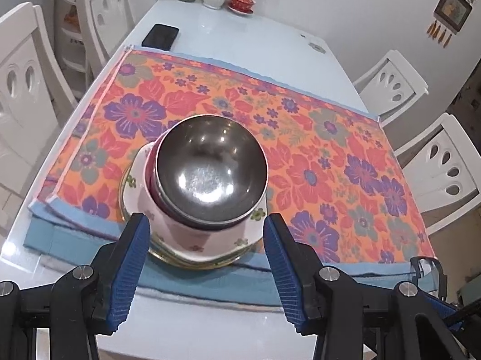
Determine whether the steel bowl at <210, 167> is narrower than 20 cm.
Yes.
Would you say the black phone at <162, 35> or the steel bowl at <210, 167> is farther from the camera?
black phone
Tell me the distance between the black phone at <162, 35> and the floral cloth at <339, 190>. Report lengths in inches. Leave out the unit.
24.0
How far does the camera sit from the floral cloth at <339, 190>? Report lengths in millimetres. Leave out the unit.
491
